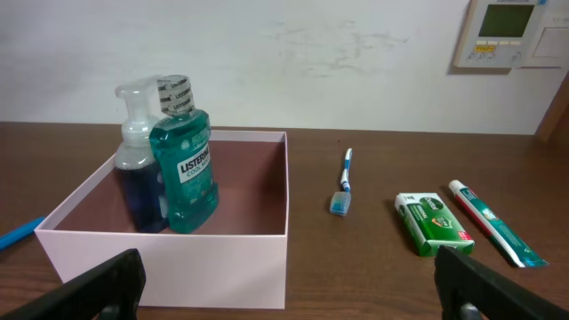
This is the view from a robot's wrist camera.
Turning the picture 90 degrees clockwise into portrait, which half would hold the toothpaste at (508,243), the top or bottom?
Bottom
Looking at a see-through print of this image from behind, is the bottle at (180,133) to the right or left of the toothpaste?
Right
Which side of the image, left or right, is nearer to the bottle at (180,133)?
Left
